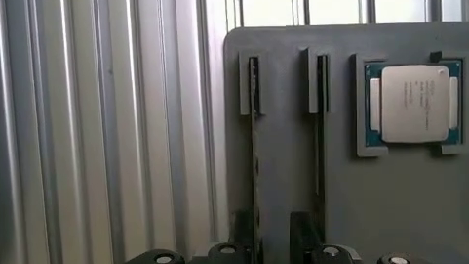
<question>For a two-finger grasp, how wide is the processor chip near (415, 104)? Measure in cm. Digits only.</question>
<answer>3.9</answer>
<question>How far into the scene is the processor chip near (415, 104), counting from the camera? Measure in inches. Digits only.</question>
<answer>8.2</answer>
